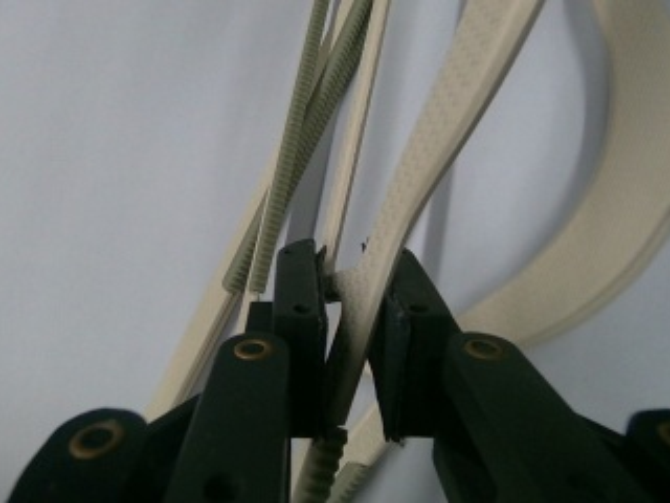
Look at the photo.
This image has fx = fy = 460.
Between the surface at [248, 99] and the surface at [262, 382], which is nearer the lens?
surface at [262, 382]

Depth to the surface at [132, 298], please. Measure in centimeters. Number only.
20.0

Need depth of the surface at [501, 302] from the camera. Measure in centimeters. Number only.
13.6

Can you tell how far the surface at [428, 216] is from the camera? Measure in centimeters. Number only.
15.4

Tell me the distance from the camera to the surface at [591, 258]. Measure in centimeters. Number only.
13.1

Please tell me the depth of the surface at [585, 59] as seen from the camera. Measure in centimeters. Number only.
14.6

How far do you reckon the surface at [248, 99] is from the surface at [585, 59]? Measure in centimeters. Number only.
12.8

